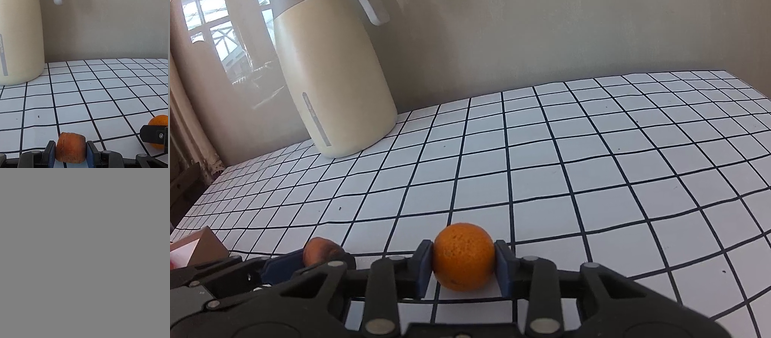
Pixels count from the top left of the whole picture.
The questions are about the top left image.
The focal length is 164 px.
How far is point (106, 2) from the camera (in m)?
0.366
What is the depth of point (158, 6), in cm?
38.2
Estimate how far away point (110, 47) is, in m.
0.438
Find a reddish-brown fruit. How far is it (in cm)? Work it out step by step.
Location: (70, 147)
Edges: (69, 163), (72, 132)
Apparent size = √((72 − 69)² + (163 − 132)²) = 31 px
Physical size ≈ 2.7 cm
Depth = focal length × physical size ÷ apparent size = 164 × 2.7 ÷ 31 = 14.3 cm
